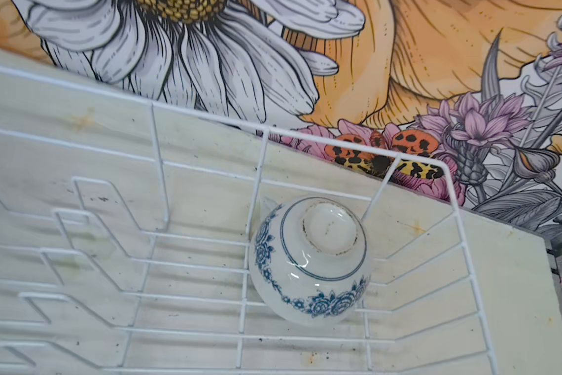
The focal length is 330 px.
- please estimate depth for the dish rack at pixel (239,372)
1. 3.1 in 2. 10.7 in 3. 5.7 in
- 2.
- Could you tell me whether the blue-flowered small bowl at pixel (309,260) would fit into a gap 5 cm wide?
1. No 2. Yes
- 1.
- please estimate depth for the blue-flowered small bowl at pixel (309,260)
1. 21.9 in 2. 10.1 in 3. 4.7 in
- 2.
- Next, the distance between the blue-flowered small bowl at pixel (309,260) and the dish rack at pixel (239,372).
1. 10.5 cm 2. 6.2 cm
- 1.
